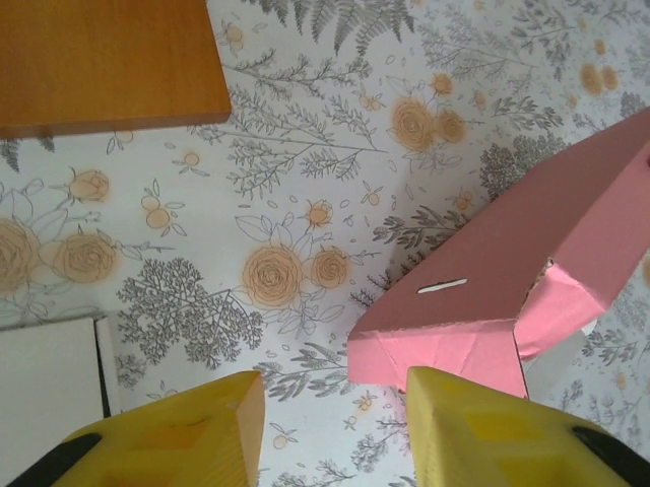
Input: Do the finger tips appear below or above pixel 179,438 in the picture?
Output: above
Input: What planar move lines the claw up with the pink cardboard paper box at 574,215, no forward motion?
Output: 10.4 cm to the right / 0.9 cm up
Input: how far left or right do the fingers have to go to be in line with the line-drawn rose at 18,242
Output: 16.0 cm to the left
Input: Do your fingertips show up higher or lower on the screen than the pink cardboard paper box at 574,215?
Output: lower
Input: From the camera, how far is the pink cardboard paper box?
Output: 16.9 cm
